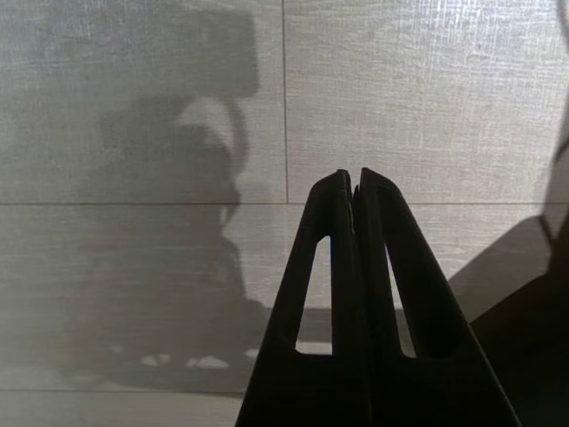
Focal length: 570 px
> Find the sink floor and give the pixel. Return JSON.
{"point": null}
> i need the depth for point (144, 91)
Report lengths in cm. Return JSON.
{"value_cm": 42.7}
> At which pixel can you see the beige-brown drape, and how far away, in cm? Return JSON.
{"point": null, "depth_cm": null}
> What distance is the plank floor located at (8, 23) from the camera at, in cm? Return JSON.
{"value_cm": 41.3}
> What is the distance between the camera and point (81, 387), in cm? Return JSON.
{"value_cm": 55.2}
